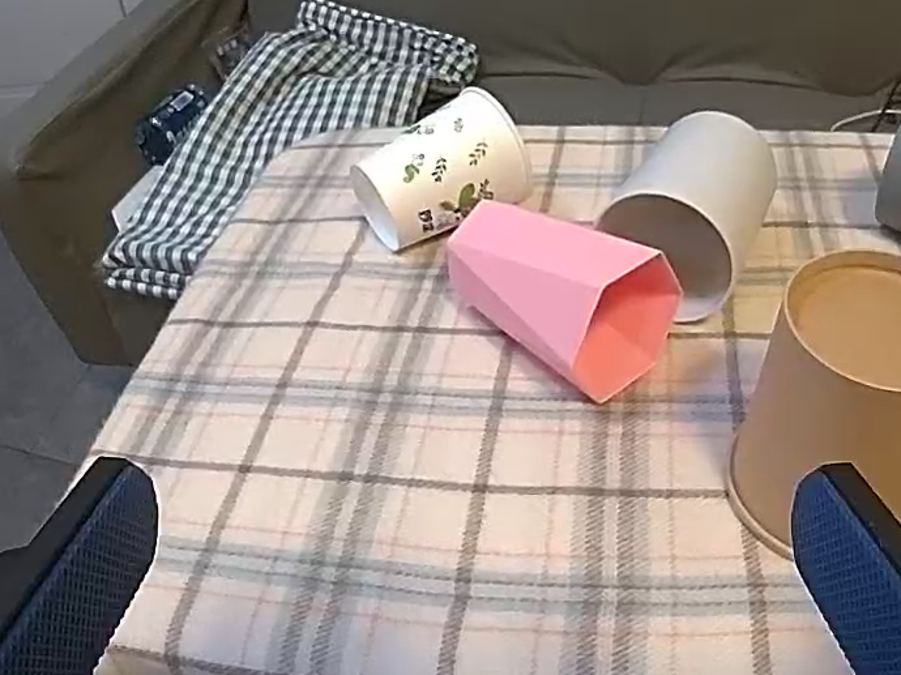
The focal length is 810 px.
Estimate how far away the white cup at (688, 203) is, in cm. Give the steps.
Actual size ≈ 6.3 cm
Endpoints: (639, 165), (749, 250)
Size in the image = sqrt((749 - 639)^2 + (250 - 165)^2) = 139 px
Distance from the camera = focal length * actual size / size in the image = 810 * 6.3 / 139 = 36.7 cm
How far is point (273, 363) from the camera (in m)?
0.368
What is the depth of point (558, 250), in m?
0.330
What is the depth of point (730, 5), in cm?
98.3
